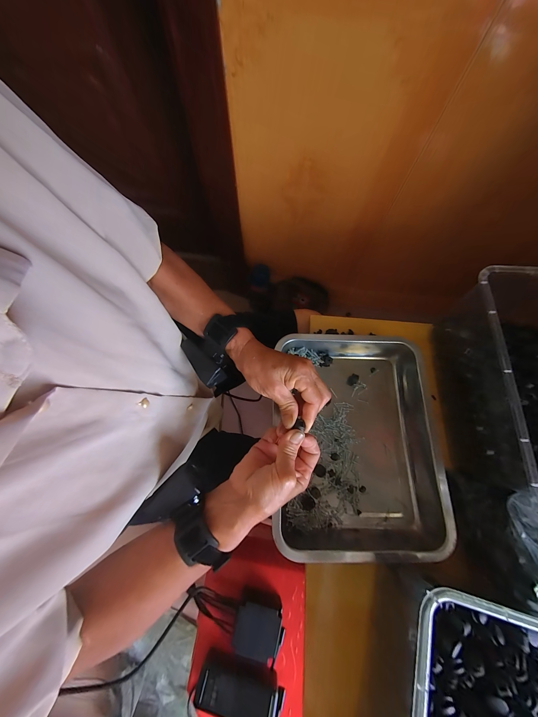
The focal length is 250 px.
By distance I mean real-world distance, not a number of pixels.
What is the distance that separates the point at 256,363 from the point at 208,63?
0.523 metres

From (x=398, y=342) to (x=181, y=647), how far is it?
0.997 m

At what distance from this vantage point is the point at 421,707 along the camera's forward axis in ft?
0.661

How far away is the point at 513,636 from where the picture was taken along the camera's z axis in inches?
9.38

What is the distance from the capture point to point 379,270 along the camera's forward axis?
2.876ft

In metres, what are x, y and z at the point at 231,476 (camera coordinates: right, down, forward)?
(-0.043, 0.135, 0.279)

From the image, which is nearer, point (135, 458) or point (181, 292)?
point (135, 458)

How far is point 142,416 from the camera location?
26.3 cm

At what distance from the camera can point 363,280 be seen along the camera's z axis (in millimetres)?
915

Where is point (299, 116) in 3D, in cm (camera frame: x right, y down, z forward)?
(5.7, -45.3, 45.9)

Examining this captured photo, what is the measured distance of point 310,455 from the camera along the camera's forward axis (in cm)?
30.0

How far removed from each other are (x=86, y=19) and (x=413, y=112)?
0.687 metres

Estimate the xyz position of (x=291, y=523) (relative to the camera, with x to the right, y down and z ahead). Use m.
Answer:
(0.032, 0.236, 0.351)

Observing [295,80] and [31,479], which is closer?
[31,479]

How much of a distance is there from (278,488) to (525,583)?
31.0 cm

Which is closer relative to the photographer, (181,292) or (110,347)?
(110,347)

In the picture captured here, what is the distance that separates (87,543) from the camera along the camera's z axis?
19.2 centimetres

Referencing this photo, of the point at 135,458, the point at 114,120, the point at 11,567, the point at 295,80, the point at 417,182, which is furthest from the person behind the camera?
the point at 114,120

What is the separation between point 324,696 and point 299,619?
5.96 inches

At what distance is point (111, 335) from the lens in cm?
21.0

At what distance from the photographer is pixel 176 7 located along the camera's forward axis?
0.368 metres

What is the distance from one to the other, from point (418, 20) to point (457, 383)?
1.680 feet

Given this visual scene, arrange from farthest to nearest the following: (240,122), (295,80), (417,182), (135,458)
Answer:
(417,182)
(240,122)
(295,80)
(135,458)
